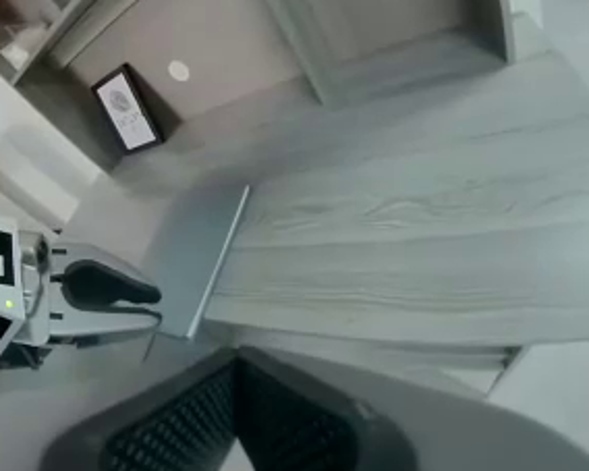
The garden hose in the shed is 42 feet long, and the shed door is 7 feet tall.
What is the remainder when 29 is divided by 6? The remainder is 5.
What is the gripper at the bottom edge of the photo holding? Nothing that can be seen
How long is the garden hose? The garden hose is 42 feet long.
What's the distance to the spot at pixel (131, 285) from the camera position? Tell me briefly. The depth is 10.8 inches.
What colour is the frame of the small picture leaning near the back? The frame is black.
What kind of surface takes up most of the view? A wood-grain desk or tabletop
